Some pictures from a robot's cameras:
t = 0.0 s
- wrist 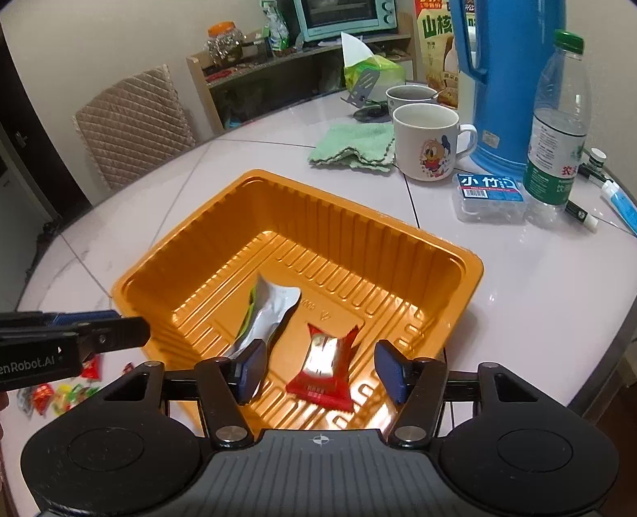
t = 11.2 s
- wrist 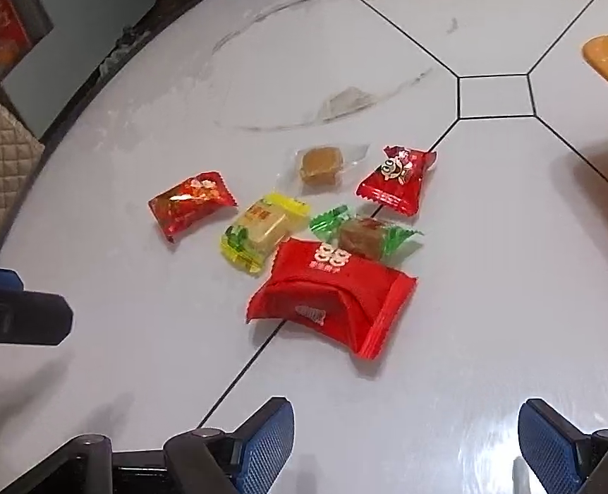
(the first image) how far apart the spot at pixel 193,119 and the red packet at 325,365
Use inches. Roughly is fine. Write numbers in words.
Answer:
fifty-six inches
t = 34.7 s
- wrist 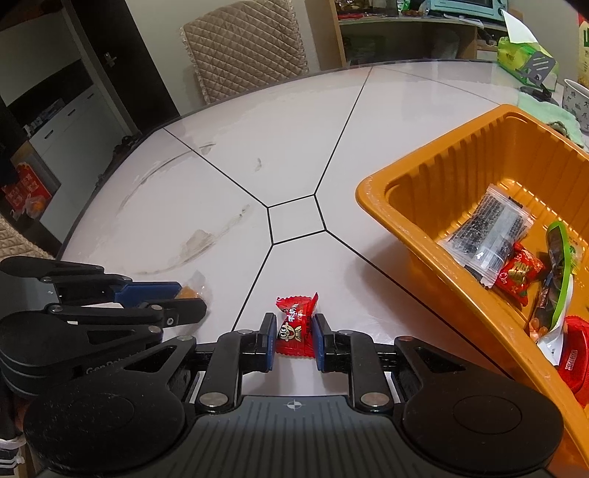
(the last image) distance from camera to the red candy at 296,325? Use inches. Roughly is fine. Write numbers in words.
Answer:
five inches
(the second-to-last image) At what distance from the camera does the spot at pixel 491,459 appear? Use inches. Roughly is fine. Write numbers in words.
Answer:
seven inches
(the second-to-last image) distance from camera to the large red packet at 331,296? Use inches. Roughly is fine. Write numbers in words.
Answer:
eight inches
